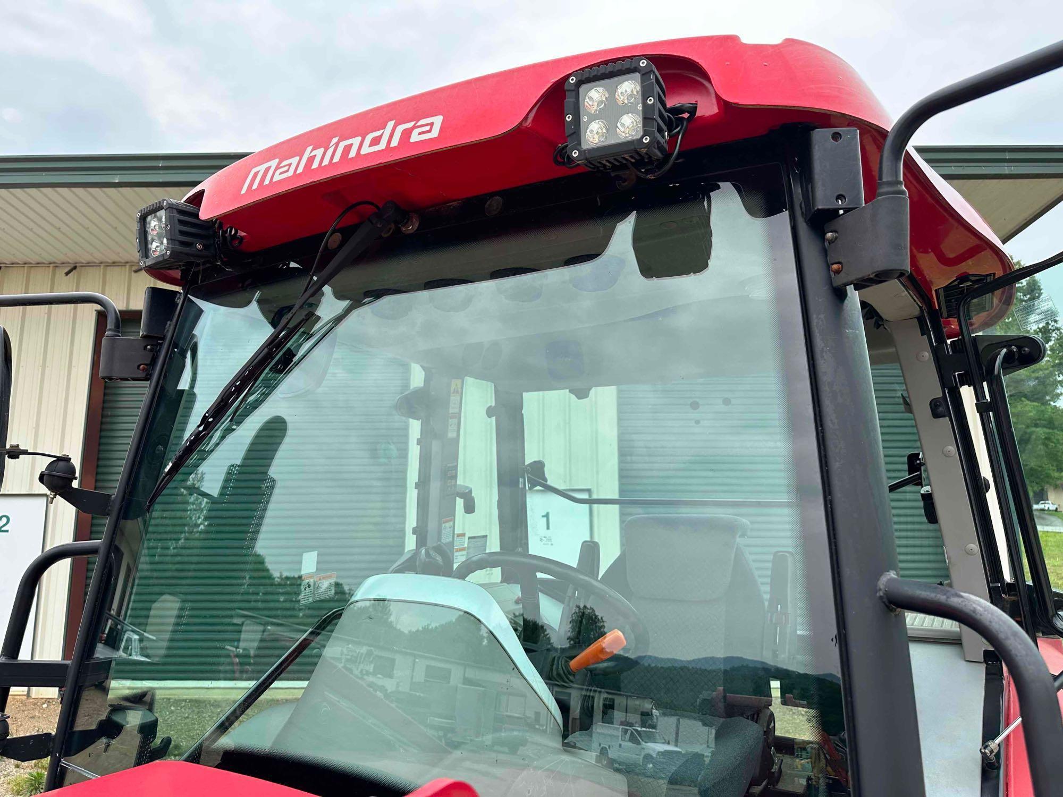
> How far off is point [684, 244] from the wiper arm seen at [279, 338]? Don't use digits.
fifty-five centimetres
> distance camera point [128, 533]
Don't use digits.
one hundred forty-five centimetres
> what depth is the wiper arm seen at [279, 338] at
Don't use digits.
one hundred forty-one centimetres
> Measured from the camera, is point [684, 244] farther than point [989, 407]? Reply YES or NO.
NO
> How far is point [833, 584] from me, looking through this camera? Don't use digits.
one hundred eight centimetres
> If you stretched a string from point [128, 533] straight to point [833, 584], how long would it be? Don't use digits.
ninety-two centimetres
